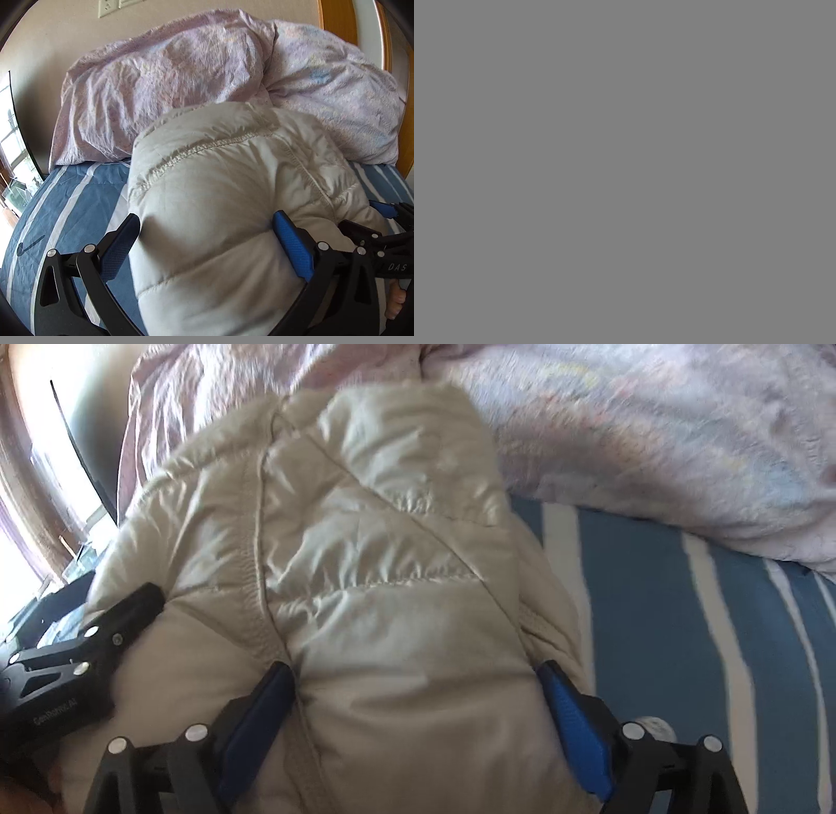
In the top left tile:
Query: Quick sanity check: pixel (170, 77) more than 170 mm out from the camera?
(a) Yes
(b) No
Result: a
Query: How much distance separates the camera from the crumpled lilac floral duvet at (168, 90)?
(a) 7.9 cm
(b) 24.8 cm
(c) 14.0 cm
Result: b
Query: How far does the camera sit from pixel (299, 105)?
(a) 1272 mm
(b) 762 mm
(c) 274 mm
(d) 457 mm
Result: c
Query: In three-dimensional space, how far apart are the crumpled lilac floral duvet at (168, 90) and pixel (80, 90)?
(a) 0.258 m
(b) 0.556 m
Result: a
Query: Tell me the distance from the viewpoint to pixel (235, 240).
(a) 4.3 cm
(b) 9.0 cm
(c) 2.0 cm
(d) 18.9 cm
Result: b
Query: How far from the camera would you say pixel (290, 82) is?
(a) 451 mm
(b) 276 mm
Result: b
